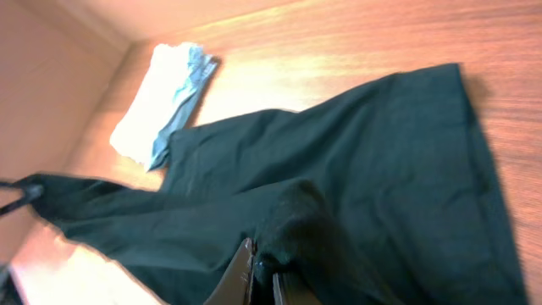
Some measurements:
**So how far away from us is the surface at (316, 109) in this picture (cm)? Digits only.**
36.3

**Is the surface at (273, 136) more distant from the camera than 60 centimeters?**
no

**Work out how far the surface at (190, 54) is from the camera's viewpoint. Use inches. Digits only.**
21.7

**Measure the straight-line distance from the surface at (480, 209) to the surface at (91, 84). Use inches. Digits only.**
40.6

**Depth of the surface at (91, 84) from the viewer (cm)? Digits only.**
88.2

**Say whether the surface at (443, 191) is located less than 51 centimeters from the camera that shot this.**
yes

